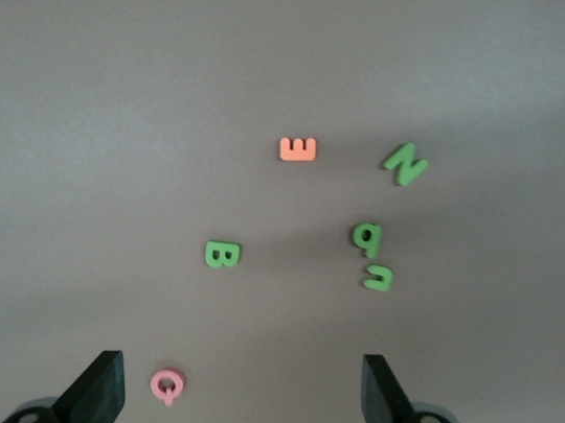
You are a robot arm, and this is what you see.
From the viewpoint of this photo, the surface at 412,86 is 379 millimeters away.
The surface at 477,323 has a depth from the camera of 421 millimeters.
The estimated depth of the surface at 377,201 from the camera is 394 millimeters.
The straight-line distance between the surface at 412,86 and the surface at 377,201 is 111 millimeters.
